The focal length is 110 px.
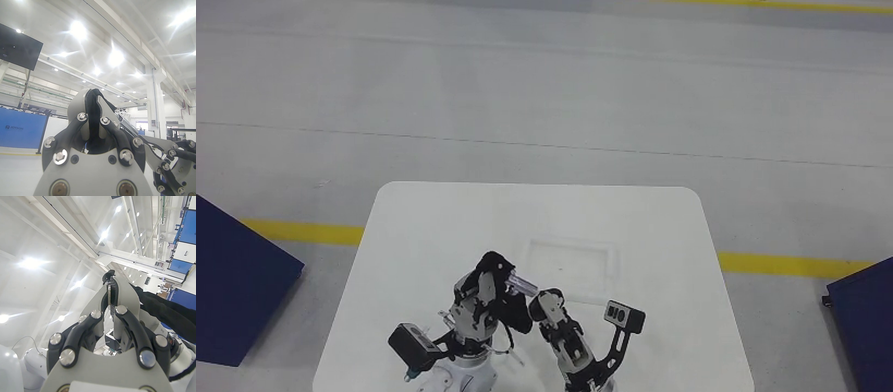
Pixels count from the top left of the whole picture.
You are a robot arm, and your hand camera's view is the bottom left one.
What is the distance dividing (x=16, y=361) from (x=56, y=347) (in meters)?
0.32

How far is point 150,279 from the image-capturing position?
6357 mm

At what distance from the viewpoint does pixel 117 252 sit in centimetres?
533.2

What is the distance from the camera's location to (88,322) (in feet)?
0.34

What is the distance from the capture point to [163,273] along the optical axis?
485.1 cm

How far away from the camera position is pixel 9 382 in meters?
0.24

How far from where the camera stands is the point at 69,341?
0.292ft

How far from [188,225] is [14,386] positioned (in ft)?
14.35

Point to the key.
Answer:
[109, 297]

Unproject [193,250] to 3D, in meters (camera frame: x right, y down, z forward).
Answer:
(3.511, -1.559, 3.541)

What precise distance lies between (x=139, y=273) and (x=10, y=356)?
23.961ft

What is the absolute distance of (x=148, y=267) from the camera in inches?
197.20

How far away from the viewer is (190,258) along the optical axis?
12.984 ft

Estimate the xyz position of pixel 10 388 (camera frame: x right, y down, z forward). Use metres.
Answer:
(-0.190, 0.207, 0.237)

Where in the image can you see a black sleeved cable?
(184, 314)
